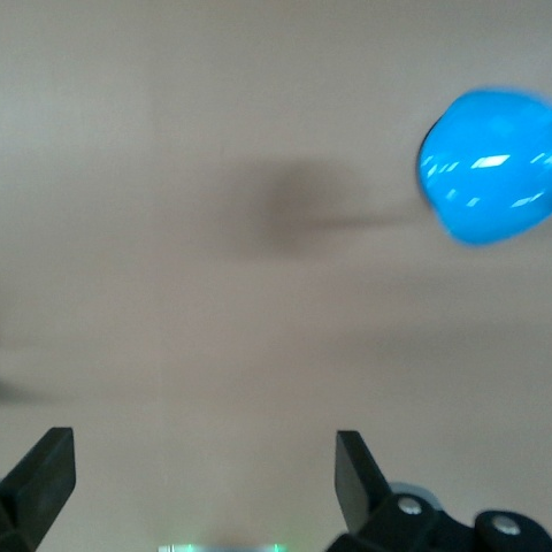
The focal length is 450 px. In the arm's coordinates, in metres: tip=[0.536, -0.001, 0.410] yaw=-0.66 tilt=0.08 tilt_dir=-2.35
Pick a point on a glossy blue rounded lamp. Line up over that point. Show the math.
Glossy blue rounded lamp: pixel (505, 158)
Going straight down, the gripper lands at: (229, 262)
Gap right in the image ≈ 0.194 m
Gap up in the image ≈ 0.110 m
Image right, in the arm's axes = (cos(yaw), sin(yaw)) = (cos(-0.66), sin(-0.66)) = (0.790, -0.613)
Image up, in the arm's axes = (-sin(yaw), cos(yaw)) = (0.613, 0.790)
Move = gap right * image right + gap up * image up = 0.194 * (0.790, -0.613) + 0.110 * (0.613, 0.790) = (0.221, -0.032) m
New position = tip + move = (0.536, -0.001) + (0.221, -0.032) = (0.757, -0.033) m
Distance to move = sqrt(0.221^2 + (-0.032)^2) = 0.223 m
Lined up before moving (within 0.02 m)? 0.223 >= 0.02, so no
